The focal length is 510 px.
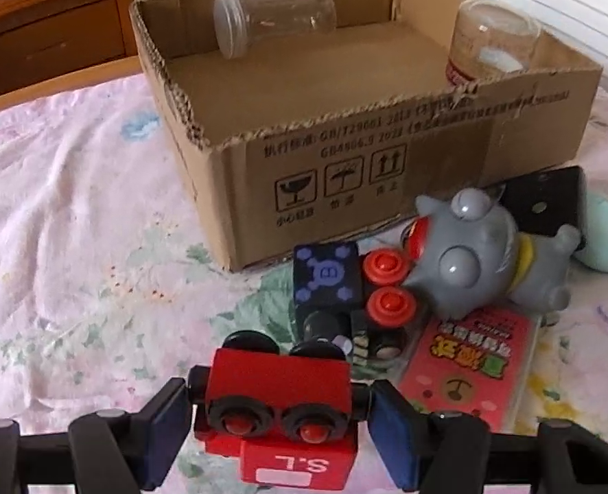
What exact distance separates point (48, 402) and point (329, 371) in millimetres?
137

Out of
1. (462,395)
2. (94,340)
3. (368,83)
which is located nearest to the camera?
(462,395)

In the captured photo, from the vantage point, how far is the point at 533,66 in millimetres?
317

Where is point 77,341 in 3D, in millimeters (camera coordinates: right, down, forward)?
(-105, 43, 218)

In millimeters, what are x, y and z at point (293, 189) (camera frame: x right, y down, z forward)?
(-5, -25, 224)

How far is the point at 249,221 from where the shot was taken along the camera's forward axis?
0.741ft

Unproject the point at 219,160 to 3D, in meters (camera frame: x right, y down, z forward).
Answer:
(-0.032, -0.034, 0.196)

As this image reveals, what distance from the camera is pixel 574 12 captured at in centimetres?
50.6

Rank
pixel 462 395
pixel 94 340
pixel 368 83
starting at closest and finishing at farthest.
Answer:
pixel 462 395 → pixel 94 340 → pixel 368 83

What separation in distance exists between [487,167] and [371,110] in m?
0.098

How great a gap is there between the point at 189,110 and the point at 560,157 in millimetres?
232

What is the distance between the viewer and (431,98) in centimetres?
22.3

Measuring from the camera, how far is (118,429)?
0.308 feet

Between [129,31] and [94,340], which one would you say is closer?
[94,340]

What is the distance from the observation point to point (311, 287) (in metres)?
0.210

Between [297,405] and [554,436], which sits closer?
[554,436]

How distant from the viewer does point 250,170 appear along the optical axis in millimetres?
206

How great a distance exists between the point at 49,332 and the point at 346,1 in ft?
1.212

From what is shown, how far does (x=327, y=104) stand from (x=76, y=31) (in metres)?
0.886

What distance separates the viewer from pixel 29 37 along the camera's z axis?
90.5 cm

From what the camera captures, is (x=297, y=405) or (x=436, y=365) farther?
(x=436, y=365)

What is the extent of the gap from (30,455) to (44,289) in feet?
0.588

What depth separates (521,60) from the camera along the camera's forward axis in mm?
237
